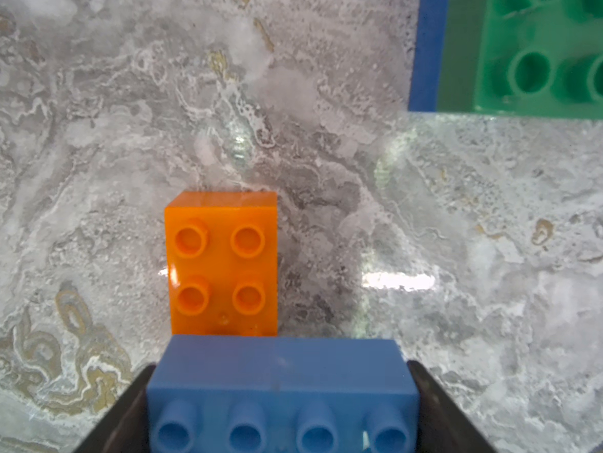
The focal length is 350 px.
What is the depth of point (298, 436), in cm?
7.4
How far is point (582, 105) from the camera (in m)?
0.073
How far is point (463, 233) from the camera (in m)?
0.119
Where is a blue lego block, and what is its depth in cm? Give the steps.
Position in the image: (278, 415)
Edge pixels: (149, 415), (417, 415)
Apparent size = 417 − 149 = 268 px
True size ≈ 6.1 cm
Distance from the camera = focal length × true size ÷ apparent size = 350 × 6.1 ÷ 268 = 8.0 cm
